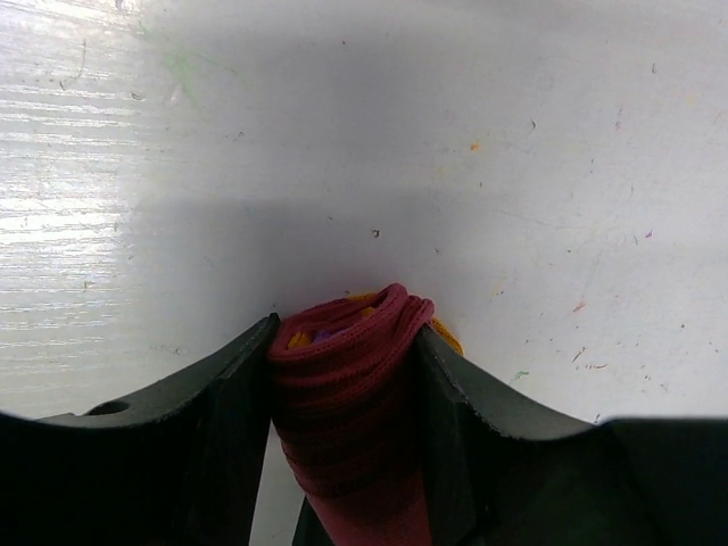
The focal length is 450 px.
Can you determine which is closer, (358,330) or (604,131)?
(358,330)

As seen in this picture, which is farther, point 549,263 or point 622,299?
point 622,299

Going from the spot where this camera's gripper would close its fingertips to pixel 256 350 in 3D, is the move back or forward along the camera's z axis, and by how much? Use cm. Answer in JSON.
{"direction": "back", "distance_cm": 3.3}

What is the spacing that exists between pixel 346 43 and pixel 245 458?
0.110 meters

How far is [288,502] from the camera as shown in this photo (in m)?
0.191

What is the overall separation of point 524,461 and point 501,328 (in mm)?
142

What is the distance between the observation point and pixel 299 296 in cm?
14.9

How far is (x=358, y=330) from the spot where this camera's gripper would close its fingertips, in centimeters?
1.8

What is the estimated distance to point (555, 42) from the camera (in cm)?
13.7

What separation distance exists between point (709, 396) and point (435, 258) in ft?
0.703

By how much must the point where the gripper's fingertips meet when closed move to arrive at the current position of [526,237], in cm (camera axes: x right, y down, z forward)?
(6.7, -3.2, 1.7)

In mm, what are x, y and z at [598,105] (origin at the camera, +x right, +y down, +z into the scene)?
(81, -58, 151)

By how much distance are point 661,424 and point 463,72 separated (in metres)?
0.123

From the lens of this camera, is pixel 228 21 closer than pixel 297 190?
Yes

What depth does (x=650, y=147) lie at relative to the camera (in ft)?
0.541

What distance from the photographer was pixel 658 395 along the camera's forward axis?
23.9 centimetres

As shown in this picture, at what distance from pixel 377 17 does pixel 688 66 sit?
0.116 metres

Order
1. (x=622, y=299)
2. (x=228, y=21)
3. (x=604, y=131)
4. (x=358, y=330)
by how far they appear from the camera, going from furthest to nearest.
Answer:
(x=622, y=299) > (x=604, y=131) > (x=358, y=330) > (x=228, y=21)

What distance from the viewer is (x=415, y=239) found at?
0.501ft

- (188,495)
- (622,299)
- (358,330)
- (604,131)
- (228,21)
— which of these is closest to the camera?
(188,495)

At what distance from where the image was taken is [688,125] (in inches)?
6.52

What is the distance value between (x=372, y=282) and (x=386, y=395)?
0.134ft

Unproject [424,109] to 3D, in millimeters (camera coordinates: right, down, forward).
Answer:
(19, -50, 134)

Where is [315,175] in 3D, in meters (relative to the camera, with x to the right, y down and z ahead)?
(-0.014, -0.030, 0.133)

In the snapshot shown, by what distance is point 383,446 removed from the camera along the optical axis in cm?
13.2

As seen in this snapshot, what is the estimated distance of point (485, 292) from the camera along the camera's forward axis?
0.172m

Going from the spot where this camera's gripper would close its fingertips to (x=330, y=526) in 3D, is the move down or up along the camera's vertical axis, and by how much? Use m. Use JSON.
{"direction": "down", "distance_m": 0.063}
